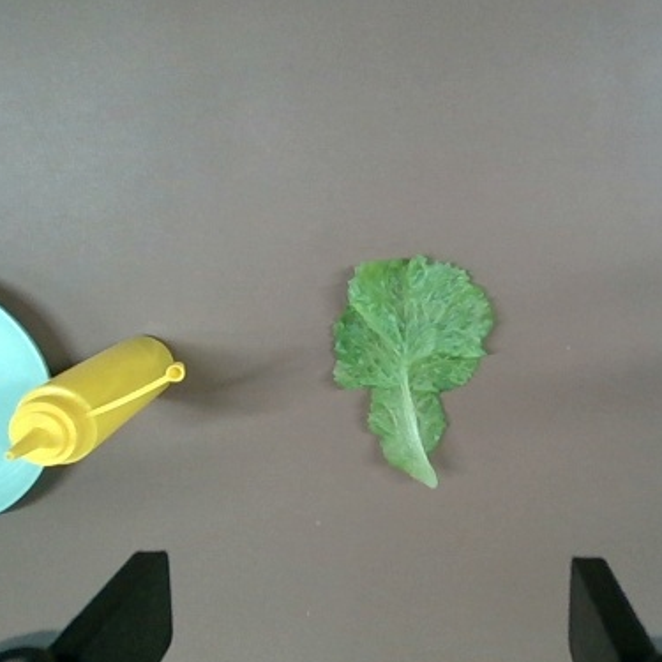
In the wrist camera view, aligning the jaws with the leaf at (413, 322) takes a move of 1 cm to the right and 2 cm up.
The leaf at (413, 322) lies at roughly 50 cm from the camera.
